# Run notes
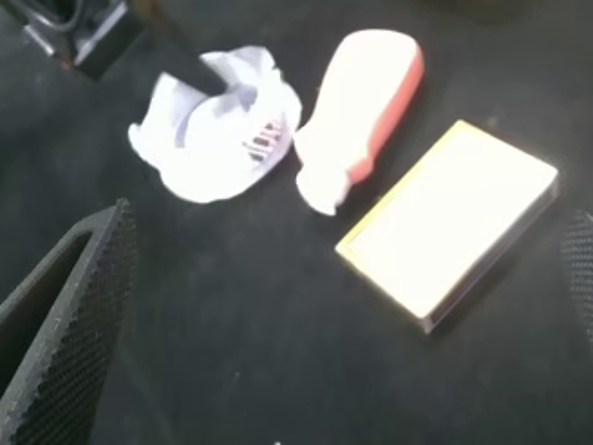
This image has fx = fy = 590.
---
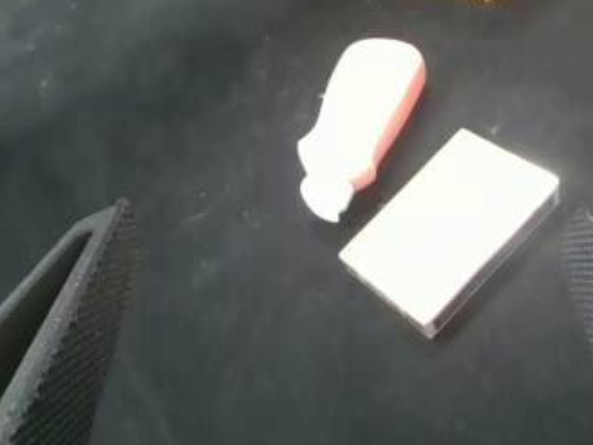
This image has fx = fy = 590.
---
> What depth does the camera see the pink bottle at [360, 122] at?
~12.9 inches
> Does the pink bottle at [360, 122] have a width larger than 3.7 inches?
Nope
